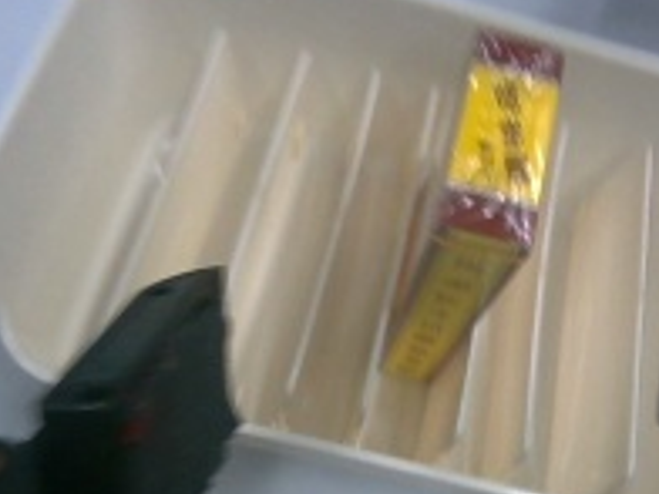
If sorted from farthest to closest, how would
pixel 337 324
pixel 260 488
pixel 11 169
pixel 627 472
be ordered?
pixel 337 324 → pixel 260 488 → pixel 627 472 → pixel 11 169

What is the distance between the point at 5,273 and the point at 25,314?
0.055 feet

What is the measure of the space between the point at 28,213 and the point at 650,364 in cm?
21.4

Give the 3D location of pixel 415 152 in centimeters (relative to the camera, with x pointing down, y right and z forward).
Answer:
(-3.8, 3.5, 29.5)

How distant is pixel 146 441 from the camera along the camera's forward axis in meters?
0.074

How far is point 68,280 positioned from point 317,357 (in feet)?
0.297

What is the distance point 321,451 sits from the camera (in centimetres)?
21.1

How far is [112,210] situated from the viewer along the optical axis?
0.885 feet

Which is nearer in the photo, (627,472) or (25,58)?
(627,472)

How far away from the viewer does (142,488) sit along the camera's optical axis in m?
0.073

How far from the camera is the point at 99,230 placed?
0.262m

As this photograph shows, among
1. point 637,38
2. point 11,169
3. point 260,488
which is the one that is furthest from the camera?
point 637,38

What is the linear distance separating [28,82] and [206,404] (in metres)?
0.148

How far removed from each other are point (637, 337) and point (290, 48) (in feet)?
0.535

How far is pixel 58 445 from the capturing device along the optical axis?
7.1 centimetres

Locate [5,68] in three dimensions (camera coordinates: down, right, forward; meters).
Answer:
(-0.075, -0.138, 0.326)

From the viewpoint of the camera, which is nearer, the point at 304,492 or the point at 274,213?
the point at 304,492

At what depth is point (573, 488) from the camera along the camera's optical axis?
0.818 feet

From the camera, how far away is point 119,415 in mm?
71

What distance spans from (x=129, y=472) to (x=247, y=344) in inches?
7.83

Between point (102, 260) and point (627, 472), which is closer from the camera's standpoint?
point (627, 472)

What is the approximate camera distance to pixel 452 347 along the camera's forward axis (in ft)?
0.768

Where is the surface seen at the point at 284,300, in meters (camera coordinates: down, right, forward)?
(0.021, -0.017, 0.280)
